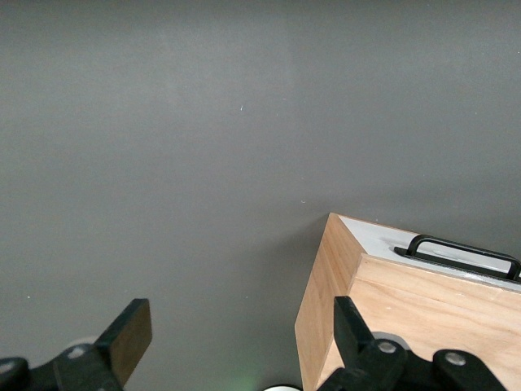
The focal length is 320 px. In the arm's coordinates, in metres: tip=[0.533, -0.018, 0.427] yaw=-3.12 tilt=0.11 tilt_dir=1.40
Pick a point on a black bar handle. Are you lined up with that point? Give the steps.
Black bar handle: at (492, 254)
Spot straight below the gripper: (262, 186)
Offset right in the image ≈ 0.331 m
Offset up in the image ≈ -0.077 m
Image right, in the arm's axes = (cos(yaw), sin(yaw)) = (cos(-3.12), sin(-3.12)) = (-1.000, -0.022)
Image up, in the arm's axes = (-sin(yaw), cos(yaw)) = (0.022, -1.000)
Move = offset right × image right + offset up × image up = 0.331 × (-1.000, -0.022) + (-0.077) × (0.022, -1.000) = (-0.333, 0.070) m
New position = tip + move = (0.533, -0.018) + (-0.333, 0.070) = (0.200, 0.052) m
Distance to move = √((-0.333)² + 0.070²) = 0.340 m
Lined up (within 0.02 m)? 0.340 ≥ 0.02, so no
